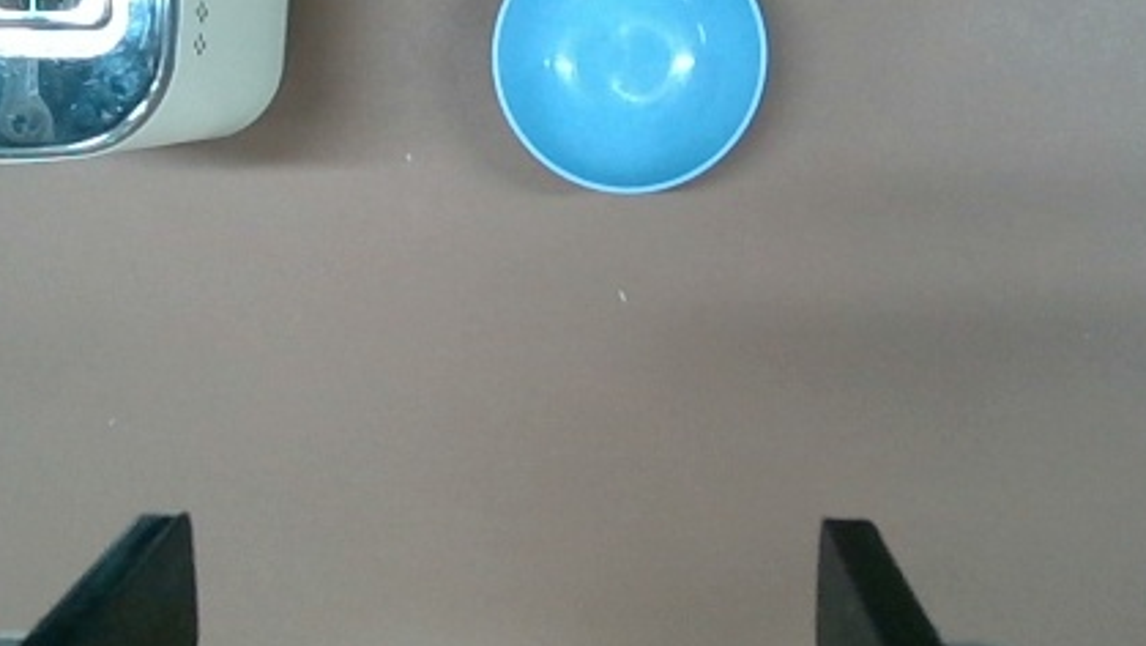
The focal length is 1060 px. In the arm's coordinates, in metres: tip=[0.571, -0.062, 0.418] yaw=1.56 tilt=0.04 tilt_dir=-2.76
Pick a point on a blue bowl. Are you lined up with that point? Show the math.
Blue bowl: at (627, 47)
Spot straight below the gripper: (568, 257)
Error right in the image: about 0.034 m
Error up in the image: about 0.112 m
Image right, in the arm's axes = (cos(yaw), sin(yaw)) = (cos(1.56), sin(1.56)) = (0.011, 1.000)
Image up, in the arm's axes = (-sin(yaw), cos(yaw)) = (-1.000, 0.011)
Move = error right * image right + error up * image up = 0.034 * (0.011, 1.000) + 0.112 * (-1.000, 0.011) = (-0.112, 0.035) m
Goal = tip + move = (0.571, -0.062) + (-0.112, 0.035) = (0.459, -0.027) m
Distance to move = sqrt((-0.112)^2 + 0.035^2) = 0.117 m
Lined up (within 0.02 m)? 0.117 >= 0.02, so no
